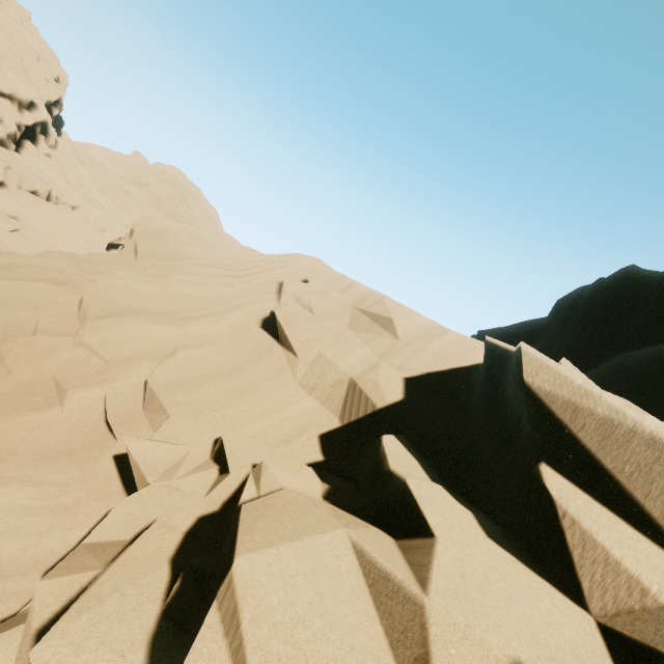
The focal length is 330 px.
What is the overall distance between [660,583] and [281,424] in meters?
2.99

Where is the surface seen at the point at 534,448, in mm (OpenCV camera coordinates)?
(1152, 663, 1886)

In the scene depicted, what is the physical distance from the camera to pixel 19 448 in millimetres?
3732

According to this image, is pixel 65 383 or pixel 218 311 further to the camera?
pixel 218 311

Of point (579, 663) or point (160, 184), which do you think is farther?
point (160, 184)

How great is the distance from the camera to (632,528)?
1.45 m

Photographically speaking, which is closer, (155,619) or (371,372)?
(155,619)

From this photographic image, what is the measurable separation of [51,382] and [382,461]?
4767mm

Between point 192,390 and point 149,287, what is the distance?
3336mm

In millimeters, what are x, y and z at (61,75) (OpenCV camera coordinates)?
(-32130, -30527, 39469)

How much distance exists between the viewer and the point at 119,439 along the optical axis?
3844mm

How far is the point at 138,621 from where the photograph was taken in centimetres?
146

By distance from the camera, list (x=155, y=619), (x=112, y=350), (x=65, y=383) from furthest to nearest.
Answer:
1. (x=112, y=350)
2. (x=65, y=383)
3. (x=155, y=619)

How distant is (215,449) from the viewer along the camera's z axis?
3293 mm

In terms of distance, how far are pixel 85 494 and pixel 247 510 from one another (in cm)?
271

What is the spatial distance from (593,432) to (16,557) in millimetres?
4256

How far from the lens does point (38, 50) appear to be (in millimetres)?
34625

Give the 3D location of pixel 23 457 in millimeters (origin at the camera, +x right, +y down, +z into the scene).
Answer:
(-3332, 1350, 3584)

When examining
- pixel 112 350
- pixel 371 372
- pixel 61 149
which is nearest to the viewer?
pixel 371 372

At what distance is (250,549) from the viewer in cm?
134

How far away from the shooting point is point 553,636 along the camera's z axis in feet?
3.79

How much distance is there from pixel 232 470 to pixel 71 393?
121 inches

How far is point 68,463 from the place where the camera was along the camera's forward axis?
3670 millimetres
